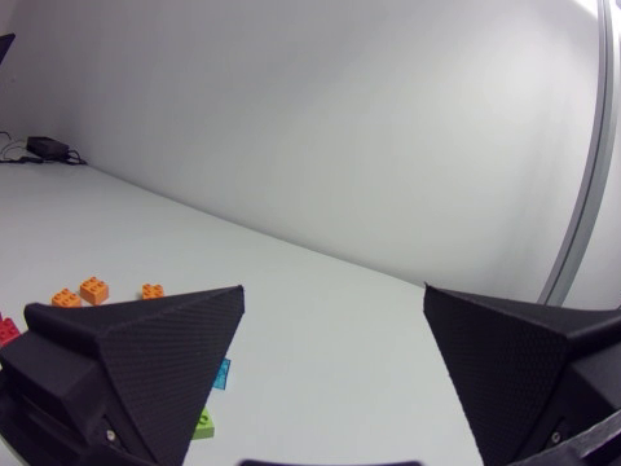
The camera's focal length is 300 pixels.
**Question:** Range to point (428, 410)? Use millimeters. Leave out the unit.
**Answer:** 301

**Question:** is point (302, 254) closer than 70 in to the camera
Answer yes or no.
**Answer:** Yes.

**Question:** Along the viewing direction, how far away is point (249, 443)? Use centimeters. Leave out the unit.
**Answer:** 21.3

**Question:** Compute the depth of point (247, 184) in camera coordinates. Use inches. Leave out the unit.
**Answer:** 31.6

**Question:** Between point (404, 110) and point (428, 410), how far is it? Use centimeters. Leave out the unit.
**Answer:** 67.8

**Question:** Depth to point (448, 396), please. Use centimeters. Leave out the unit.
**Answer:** 33.3

